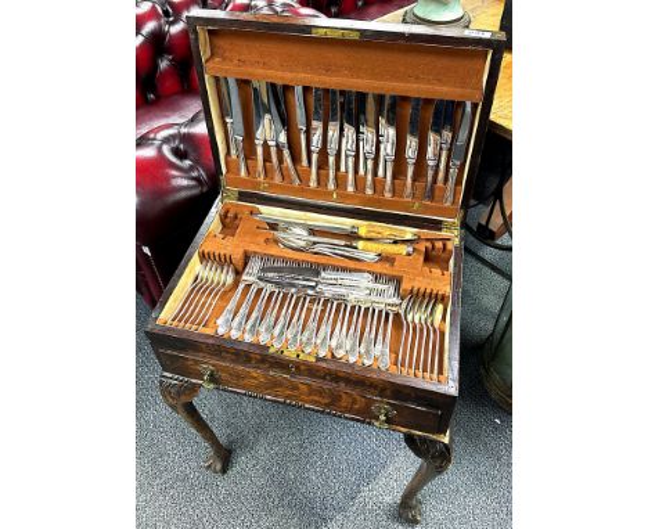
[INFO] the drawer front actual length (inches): 18.8
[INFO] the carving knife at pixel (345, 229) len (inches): 11.9
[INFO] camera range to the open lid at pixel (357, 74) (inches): 43.1
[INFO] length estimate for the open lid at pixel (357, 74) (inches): 18.2
